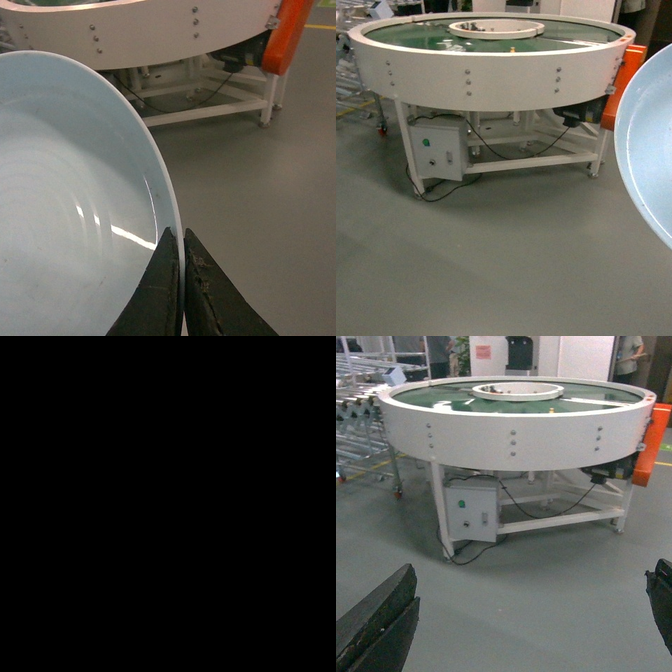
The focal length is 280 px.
camera-to-blue tray at (27,202) distance - 13 cm.
nearer to lens (pixel (45,319) / pixel (245,310)) - Pixel (245,310).
more distant of pixel (168,255) / pixel (49,168) - Pixel (49,168).
camera-nearest of pixel (176,247) and pixel (126,223) - Pixel (176,247).
3D distance between pixel (176,247) and the blue tray at (27,202) - 8 cm.
spatial distance pixel (76,162) to pixel (126,223) - 4 cm.
pixel (76,162) distance from viewpoint - 13 cm.
